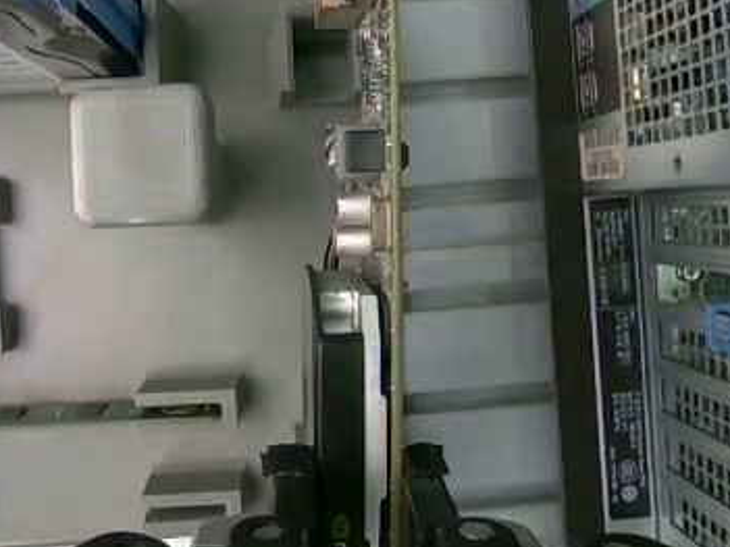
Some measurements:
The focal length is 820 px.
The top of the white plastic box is 14.4 centimetres above the table.
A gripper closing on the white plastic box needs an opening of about 2.8 centimetres.
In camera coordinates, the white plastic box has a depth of 16.9 centimetres.
